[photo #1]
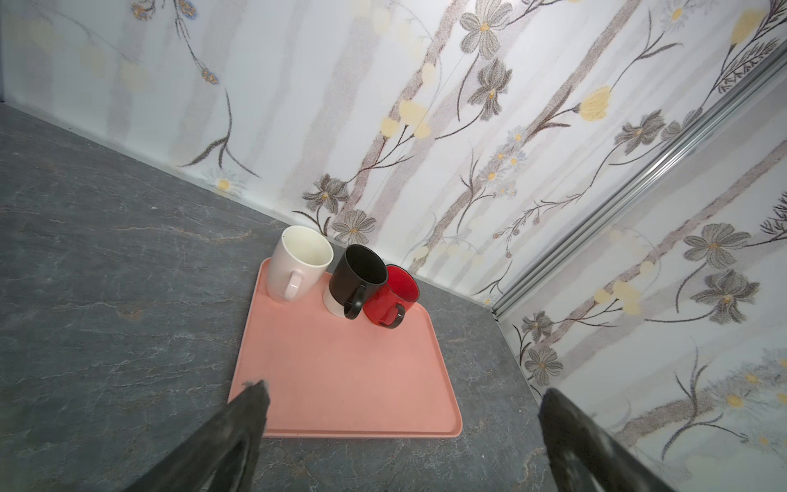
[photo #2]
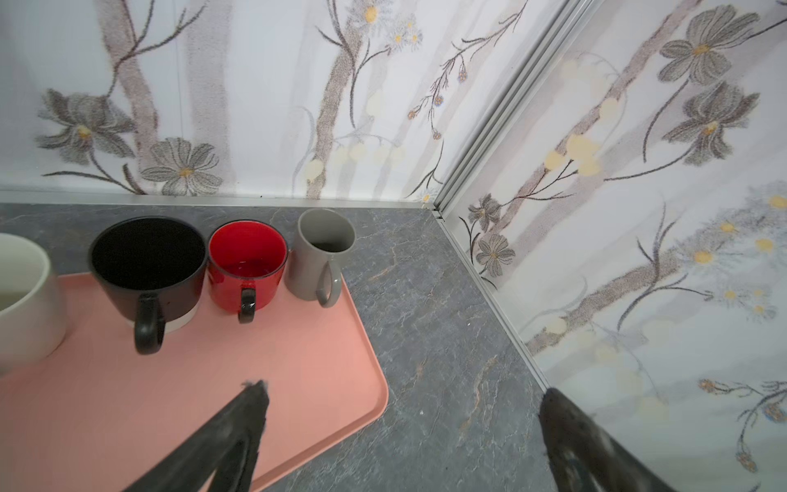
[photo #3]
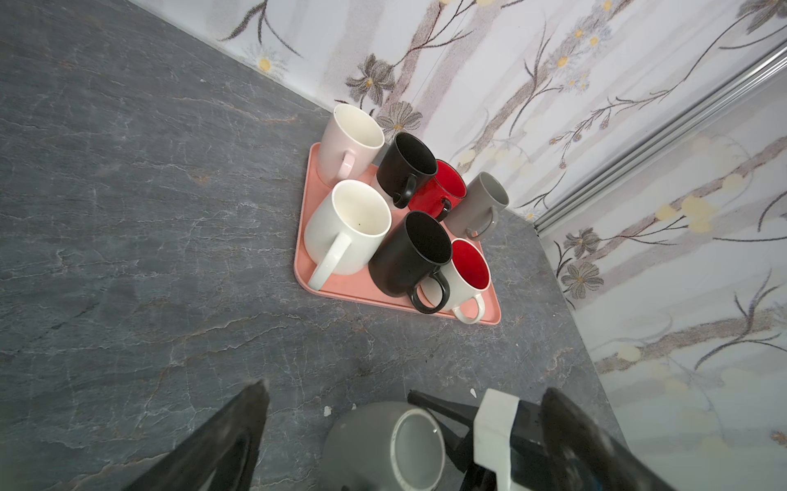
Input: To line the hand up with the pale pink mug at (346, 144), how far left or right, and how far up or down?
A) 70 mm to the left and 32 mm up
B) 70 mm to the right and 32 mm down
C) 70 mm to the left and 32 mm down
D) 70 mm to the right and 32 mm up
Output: A
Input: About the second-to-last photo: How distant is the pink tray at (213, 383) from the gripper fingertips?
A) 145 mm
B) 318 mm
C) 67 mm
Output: B
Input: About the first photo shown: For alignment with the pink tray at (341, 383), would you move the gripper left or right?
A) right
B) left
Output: B
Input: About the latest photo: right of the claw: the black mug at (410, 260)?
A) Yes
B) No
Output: A
